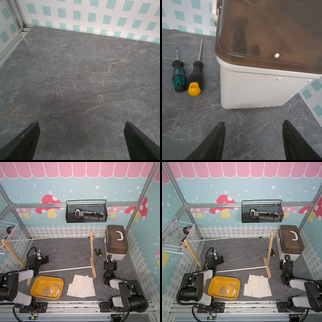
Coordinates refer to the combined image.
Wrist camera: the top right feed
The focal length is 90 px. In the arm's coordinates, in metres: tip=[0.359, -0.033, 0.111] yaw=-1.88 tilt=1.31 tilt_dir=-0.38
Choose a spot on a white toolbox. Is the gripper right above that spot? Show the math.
White toolbox: pixel (257, 85)
Where the gripper would land: (237, 151)
Offset right in the image ~ 0.010 m
Offset up in the image ~ 0.066 m
Image right, in the arm's axes = (cos(yaw), sin(yaw)) = (cos(-1.88), sin(-1.88)) = (-0.304, -0.953)
Image up, in the arm's axes = (-sin(yaw), cos(yaw)) = (0.953, -0.304)
Move = offset right * image right + offset up * image up = 0.010 * (-0.304, -0.953) + 0.066 * (0.953, -0.304) = (0.060, -0.030) m
Target = tip + move = (0.359, -0.033) + (0.060, -0.030) = (0.419, -0.063) m
Length of the move = sqrt(0.060**2 + (-0.030)**2) = 0.067 m
Lined up (within 0.02 m)? 0.067 >= 0.02, so no
